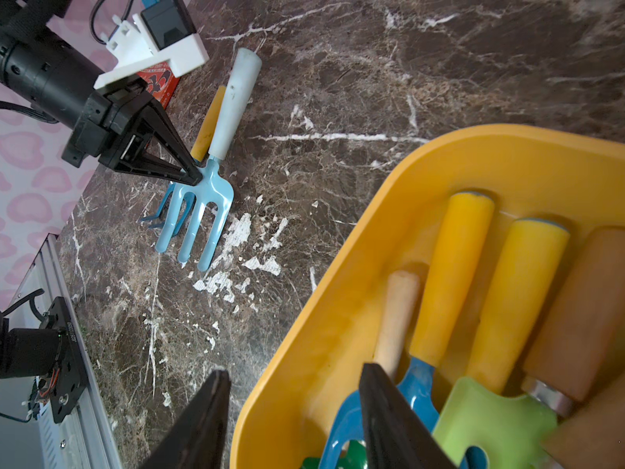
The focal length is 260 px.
Depth-wise, the spot at (265, 409) or the spot at (233, 250): which comes first? Answer in a sentence.
Answer:
In the depth comparison of the spot at (265, 409) and the spot at (233, 250), the closer one is the spot at (265, 409).
Depth-wise, the spot at (223, 410) or the spot at (86, 392): which comes first? Answer in a sentence.
Answer:
In the depth comparison of the spot at (223, 410) and the spot at (86, 392), the closer one is the spot at (223, 410).
Depth-wise, the spot at (595, 198) or the spot at (97, 396): which comes first? Answer in a sentence.
Answer:
In the depth comparison of the spot at (595, 198) and the spot at (97, 396), the closer one is the spot at (595, 198).
Camera-to-spot at (545, 83) range, in m? Answer in a sentence.
Answer:
Along the camera's viewing axis, the spot at (545, 83) is 0.200 meters out.
What's the length of the vector from the spot at (86, 392) to the spot at (265, 409), in m? Answer in a sentence.
Answer:
As the crow flies, the spot at (86, 392) to the spot at (265, 409) is 0.341 meters.
Tell me the distance between the spot at (97, 396) and the spot at (595, 198). In m, please. Answer in a sentence.
Answer:
distance from the spot at (97, 396) to the spot at (595, 198) is roughly 0.505 meters
